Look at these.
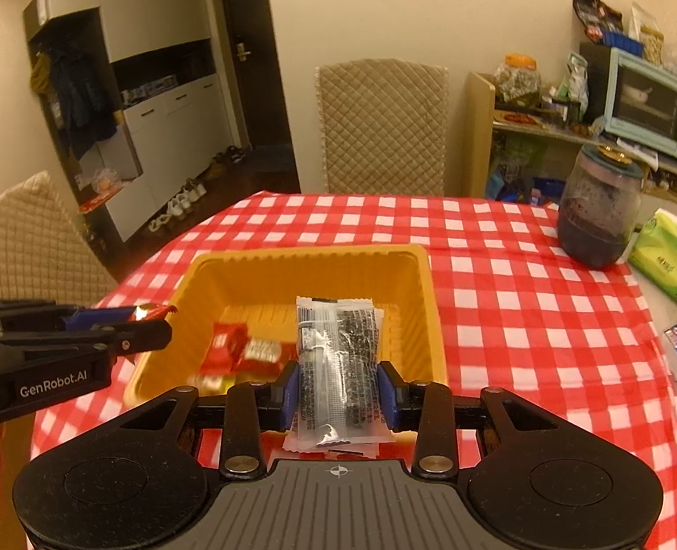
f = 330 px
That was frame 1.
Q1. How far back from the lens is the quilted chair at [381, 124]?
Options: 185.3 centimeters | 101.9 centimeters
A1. 101.9 centimeters

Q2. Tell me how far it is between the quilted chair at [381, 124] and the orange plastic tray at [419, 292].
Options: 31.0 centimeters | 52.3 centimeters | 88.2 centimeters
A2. 88.2 centimeters

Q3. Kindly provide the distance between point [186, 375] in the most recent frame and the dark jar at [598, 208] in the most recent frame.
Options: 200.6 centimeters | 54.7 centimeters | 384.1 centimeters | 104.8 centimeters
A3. 54.7 centimeters

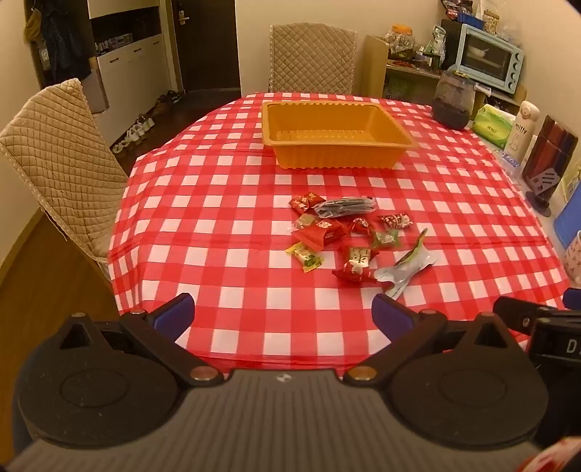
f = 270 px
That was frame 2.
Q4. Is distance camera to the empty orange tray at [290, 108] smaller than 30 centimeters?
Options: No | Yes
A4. No

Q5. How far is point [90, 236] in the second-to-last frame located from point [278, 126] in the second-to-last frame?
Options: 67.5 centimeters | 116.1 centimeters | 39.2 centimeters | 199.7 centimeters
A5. 199.7 centimeters

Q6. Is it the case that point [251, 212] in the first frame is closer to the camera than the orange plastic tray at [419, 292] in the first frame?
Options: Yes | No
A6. No

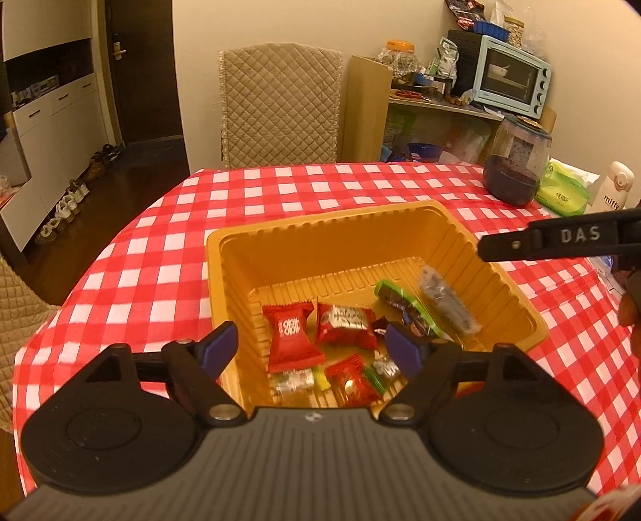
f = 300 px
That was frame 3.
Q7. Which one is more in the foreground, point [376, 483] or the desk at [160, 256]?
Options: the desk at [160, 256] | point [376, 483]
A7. point [376, 483]

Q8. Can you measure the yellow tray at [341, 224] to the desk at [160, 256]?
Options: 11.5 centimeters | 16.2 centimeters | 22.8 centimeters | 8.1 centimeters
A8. 22.8 centimeters

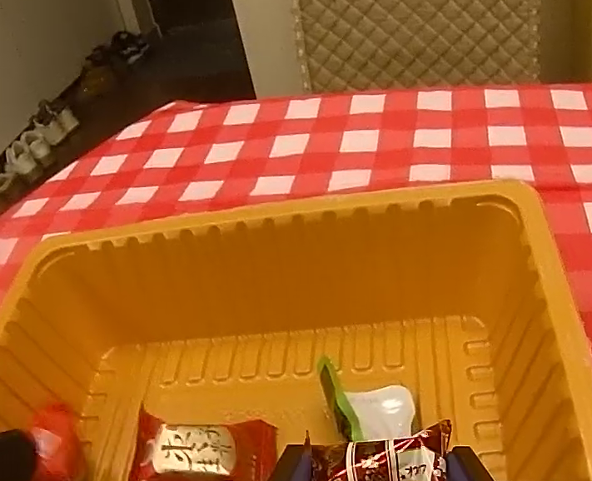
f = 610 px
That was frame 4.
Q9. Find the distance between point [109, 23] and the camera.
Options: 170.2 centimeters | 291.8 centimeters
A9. 291.8 centimeters

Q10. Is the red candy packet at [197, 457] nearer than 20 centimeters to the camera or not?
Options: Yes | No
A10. No

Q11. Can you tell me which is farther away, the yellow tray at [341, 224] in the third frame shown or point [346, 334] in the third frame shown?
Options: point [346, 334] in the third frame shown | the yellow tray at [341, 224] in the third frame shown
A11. the yellow tray at [341, 224] in the third frame shown

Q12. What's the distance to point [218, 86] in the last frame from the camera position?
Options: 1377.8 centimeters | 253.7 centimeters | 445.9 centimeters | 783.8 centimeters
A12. 253.7 centimeters

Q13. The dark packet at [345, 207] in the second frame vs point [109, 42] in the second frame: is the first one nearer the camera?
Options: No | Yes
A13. Yes

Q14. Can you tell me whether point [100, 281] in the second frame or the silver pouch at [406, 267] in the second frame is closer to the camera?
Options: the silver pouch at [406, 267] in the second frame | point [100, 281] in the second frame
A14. the silver pouch at [406, 267] in the second frame

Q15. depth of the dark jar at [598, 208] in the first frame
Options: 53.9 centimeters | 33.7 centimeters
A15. 33.7 centimeters

